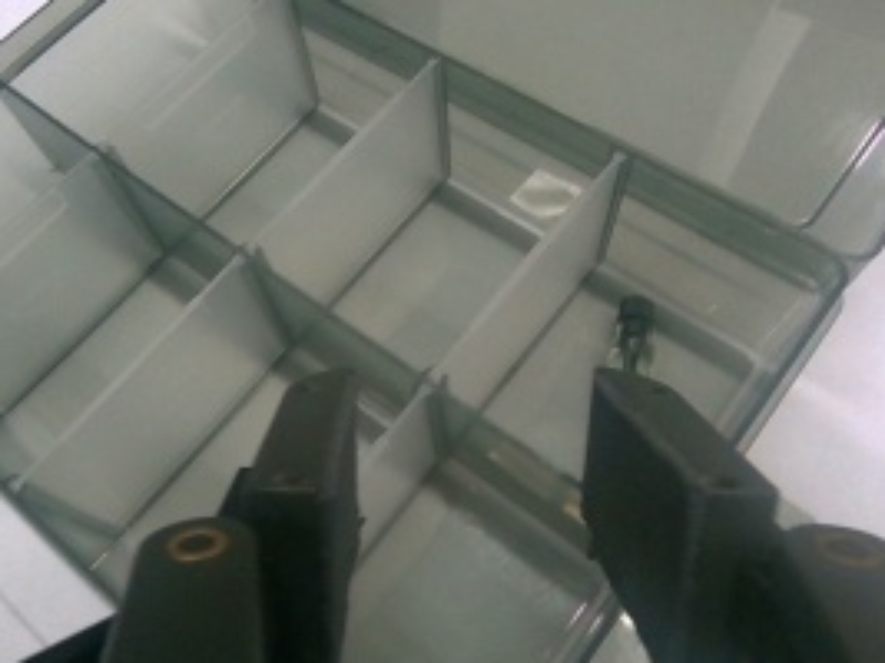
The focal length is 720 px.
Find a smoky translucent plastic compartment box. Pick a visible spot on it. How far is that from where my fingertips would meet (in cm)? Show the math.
Where the fingertips would meet: at (463, 439), depth ≈ 11.2 cm
Smoky translucent plastic compartment box: at (220, 197), depth ≈ 20.3 cm
Ahead = object depth - fingertip depth = 20.3 - 11.2 = 9.1 cm
Right of the fingertips ≈ -6.1 cm
Down from the fingertips ≈ -6.3 cm
Distance = sqrt(ahead^2 + right^2 + down^2) = sqrt(9.1^2 + (-6.1)^2 + (-6.3)^2) = 12.6 cm
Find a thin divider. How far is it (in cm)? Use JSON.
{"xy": [386, 174], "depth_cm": 17.0}
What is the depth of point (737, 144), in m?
0.193
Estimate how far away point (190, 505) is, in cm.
17.0
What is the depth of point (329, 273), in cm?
17.6
